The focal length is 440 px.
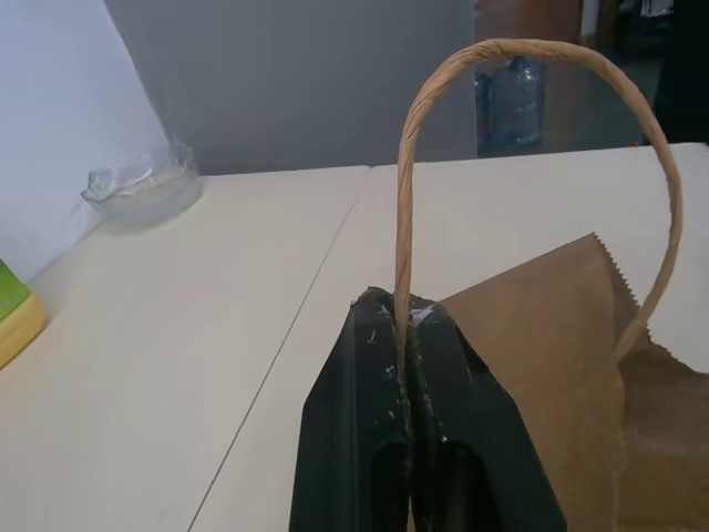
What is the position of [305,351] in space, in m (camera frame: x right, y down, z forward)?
(-0.041, 0.068, 0.364)

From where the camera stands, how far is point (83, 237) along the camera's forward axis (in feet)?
2.065

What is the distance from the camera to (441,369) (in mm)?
67

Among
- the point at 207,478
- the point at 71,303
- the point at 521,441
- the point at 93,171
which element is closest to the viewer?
the point at 521,441

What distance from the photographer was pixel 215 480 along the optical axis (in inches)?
11.33

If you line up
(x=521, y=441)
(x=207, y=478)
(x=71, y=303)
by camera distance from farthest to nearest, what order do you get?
(x=71, y=303), (x=207, y=478), (x=521, y=441)

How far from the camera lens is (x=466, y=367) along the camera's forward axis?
0.068 metres

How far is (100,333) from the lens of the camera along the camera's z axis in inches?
17.46

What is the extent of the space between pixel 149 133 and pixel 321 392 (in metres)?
0.797

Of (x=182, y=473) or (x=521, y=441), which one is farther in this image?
(x=182, y=473)

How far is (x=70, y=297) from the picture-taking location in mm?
510

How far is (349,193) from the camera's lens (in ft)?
1.853

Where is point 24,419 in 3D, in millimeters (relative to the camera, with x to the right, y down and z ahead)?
(-279, 127, 368)

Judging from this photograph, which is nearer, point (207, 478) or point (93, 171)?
point (207, 478)

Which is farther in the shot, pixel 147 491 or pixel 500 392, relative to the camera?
pixel 147 491

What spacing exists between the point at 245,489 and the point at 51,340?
0.305 metres

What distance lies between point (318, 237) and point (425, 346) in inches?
17.03

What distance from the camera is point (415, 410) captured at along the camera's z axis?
2.58 inches

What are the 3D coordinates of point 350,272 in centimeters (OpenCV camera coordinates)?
(-0.4, 0.3, 43.5)

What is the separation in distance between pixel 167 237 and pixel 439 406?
22.86 inches

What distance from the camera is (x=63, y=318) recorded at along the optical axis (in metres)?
0.477

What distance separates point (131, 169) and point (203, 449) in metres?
0.537

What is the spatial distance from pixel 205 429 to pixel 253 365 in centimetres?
6.2
